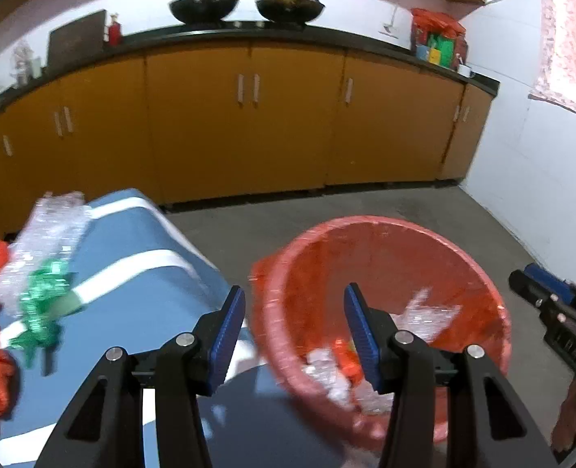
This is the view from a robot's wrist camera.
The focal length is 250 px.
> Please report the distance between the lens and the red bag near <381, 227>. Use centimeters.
Approximately 32.4 cm.
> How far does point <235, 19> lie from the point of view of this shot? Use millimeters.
The depth is 969 mm.
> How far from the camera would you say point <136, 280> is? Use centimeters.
About 21.2 cm.
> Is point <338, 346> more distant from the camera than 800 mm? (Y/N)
N
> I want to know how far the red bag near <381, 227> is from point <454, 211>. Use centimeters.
About 130.7 cm, straight-line.
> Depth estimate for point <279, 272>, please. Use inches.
Roughly 9.6 in.
